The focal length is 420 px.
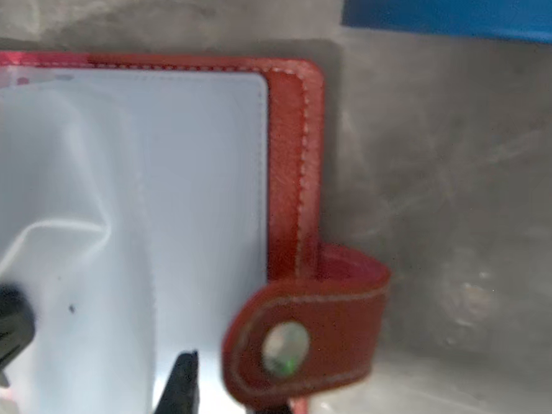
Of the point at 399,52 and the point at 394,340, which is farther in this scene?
the point at 394,340

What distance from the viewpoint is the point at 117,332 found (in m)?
0.117

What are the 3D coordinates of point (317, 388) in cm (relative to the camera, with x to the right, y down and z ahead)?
(0.7, 3.2, 8.9)

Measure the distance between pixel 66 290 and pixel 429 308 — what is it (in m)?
0.093

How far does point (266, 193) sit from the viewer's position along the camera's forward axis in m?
0.101

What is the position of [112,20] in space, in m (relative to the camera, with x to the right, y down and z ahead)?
(-0.041, -0.044, 0.095)

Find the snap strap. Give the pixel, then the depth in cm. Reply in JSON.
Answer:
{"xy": [304, 329], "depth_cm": 8.2}

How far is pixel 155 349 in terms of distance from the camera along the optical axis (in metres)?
0.120

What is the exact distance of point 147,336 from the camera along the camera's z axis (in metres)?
0.117

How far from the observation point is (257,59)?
92 millimetres

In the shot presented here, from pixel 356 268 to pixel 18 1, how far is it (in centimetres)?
10.6

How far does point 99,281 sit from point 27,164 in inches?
1.40

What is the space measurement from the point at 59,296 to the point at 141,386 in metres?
0.033

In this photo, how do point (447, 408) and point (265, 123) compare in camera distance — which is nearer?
point (265, 123)

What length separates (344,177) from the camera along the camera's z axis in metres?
0.101

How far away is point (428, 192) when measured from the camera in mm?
99

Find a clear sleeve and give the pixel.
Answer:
(72, 195)

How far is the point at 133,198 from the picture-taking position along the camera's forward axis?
4.16 inches
